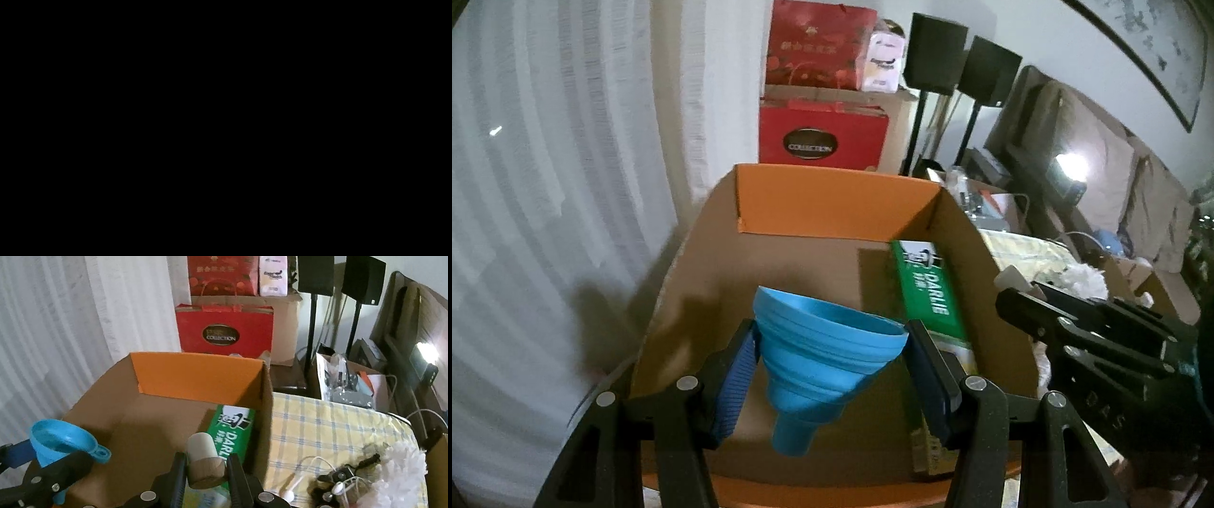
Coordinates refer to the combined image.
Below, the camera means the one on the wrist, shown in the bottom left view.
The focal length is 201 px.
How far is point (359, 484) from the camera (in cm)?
18.3
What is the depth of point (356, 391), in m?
0.52
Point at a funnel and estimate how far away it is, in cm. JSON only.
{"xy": [59, 440], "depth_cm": 13.1}
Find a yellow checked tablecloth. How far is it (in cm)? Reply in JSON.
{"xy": [325, 424], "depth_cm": 29.2}
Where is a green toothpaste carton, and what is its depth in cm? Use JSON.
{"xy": [228, 440], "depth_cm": 23.7}
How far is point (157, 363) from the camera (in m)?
0.33
